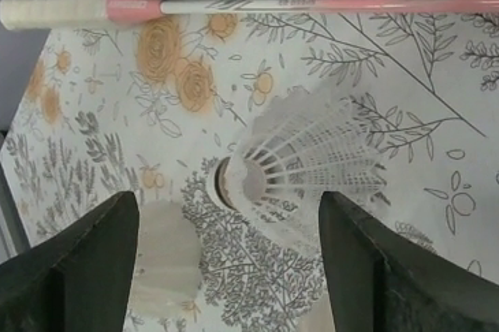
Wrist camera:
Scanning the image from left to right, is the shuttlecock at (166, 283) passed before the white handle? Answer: no
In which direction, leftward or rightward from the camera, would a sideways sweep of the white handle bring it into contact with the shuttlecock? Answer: rightward
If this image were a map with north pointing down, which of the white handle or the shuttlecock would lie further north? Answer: the shuttlecock
